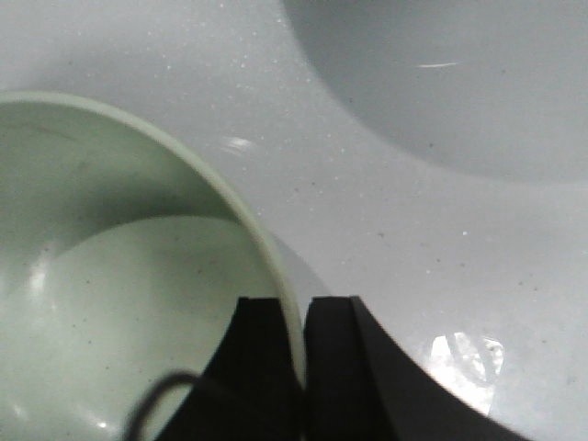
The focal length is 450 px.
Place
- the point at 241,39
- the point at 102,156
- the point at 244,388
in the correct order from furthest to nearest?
1. the point at 241,39
2. the point at 102,156
3. the point at 244,388

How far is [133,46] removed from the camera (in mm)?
168

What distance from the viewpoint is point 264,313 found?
101 mm

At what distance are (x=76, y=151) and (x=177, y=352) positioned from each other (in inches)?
2.88

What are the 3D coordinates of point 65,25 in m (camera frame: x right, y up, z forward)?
(-0.085, 0.070, 0.173)

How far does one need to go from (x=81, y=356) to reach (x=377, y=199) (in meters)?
0.11

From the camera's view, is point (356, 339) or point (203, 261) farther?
point (203, 261)

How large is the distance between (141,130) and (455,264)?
0.366 feet

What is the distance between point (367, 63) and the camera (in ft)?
0.51

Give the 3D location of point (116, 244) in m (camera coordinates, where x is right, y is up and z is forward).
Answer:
(-0.060, -0.012, 0.156)

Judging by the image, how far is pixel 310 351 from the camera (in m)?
0.09

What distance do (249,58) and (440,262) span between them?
9.8 cm

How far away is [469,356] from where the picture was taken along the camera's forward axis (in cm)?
15.5

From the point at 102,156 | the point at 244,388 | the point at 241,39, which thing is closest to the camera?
the point at 244,388

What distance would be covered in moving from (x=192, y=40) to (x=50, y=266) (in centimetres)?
9.3

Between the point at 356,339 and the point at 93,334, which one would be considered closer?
the point at 356,339

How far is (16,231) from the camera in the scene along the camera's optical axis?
5.78 inches

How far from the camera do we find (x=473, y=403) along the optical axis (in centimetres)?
15.6

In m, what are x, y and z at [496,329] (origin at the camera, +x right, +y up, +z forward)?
(0.069, -0.040, 0.153)

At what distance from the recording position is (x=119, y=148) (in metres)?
0.14

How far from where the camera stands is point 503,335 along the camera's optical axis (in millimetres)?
153

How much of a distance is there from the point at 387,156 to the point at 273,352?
0.09 metres

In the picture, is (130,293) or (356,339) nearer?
(356,339)
